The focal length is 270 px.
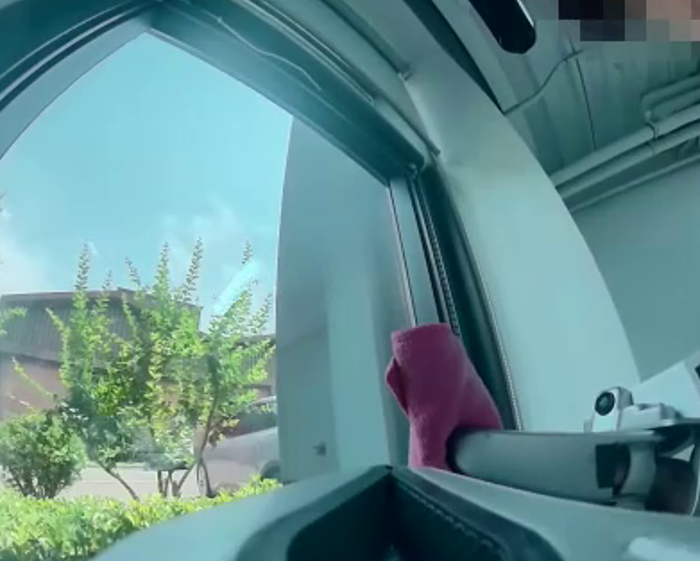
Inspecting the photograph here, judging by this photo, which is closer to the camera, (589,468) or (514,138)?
(589,468)

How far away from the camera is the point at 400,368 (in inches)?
4.89

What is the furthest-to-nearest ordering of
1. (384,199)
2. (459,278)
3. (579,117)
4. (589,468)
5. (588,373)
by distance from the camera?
(579,117) > (384,199) > (459,278) > (588,373) > (589,468)

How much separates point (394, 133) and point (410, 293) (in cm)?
38.7

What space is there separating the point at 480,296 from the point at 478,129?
48.3cm

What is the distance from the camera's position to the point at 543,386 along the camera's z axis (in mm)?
376

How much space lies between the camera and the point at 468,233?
596mm

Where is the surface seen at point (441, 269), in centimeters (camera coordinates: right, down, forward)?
(18.9, -2.6, 54.5)

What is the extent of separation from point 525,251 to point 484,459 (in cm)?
50.5

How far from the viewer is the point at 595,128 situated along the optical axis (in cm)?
139.1

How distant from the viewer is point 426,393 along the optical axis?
11.5cm

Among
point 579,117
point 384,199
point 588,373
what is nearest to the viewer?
point 588,373

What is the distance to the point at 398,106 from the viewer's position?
60.4 centimetres

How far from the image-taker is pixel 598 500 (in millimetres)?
62

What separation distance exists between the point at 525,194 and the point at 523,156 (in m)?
0.109

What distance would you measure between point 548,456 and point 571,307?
0.430 meters

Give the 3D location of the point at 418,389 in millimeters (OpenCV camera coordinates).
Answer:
(32, 51, 117)

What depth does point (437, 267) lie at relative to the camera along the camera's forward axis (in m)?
0.551

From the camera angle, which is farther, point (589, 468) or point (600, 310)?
point (600, 310)

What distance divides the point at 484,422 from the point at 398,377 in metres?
0.049

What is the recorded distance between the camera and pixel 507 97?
1221 millimetres

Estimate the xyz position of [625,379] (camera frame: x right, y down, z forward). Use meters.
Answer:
(0.430, 0.137, 0.277)

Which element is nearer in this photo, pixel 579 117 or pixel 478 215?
pixel 478 215
